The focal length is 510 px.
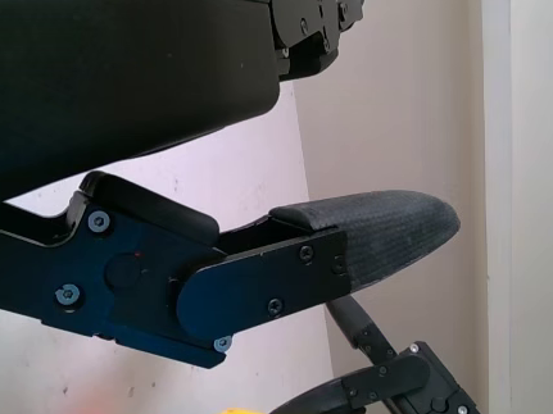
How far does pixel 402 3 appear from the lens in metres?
0.378

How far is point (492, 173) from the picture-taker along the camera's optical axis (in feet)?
1.184

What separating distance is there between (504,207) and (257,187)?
175mm

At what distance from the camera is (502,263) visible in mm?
372

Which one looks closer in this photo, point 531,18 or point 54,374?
point 54,374

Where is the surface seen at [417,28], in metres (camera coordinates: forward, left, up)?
(0.379, -0.102, 0.130)

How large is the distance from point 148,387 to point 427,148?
0.920 ft

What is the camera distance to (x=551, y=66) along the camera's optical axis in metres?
0.383

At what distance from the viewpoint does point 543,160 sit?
0.399 metres

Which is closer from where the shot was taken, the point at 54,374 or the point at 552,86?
the point at 54,374

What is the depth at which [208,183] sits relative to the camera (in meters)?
0.267

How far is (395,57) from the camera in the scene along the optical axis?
38.9 centimetres

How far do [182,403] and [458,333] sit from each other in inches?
10.89

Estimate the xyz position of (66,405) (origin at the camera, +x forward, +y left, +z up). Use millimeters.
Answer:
(169, 74, -70)

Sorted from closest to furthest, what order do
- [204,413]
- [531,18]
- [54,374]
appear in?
1. [54,374]
2. [204,413]
3. [531,18]

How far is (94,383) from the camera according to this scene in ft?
0.600

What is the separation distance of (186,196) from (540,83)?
0.290 metres

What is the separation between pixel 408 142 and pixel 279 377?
0.664 ft

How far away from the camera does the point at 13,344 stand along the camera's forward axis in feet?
0.503

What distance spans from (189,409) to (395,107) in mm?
271

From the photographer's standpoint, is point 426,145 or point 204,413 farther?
point 426,145

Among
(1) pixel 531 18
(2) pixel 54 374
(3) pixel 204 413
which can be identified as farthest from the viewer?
(1) pixel 531 18

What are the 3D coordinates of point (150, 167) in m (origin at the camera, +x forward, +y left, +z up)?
(0.221, 0.056, 0.018)
